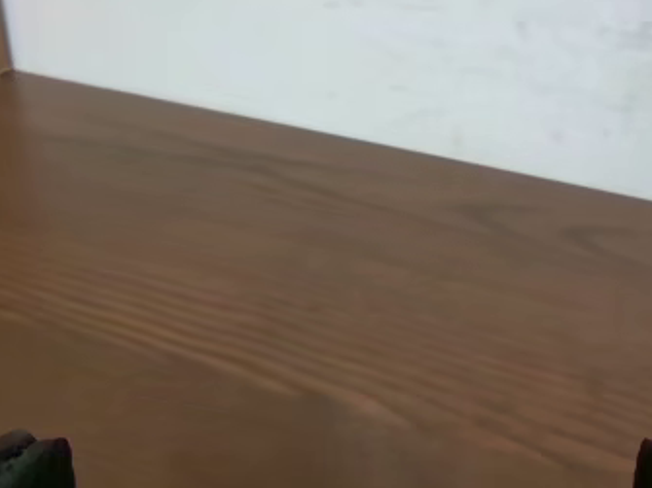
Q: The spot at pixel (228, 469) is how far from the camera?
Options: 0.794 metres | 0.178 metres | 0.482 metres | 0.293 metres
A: 0.293 metres
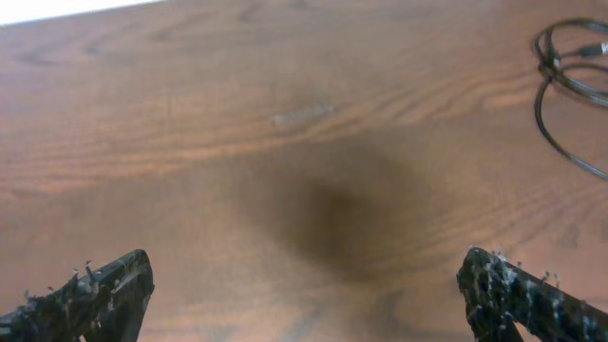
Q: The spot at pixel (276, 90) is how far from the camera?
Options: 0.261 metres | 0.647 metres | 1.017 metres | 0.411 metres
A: 0.411 metres
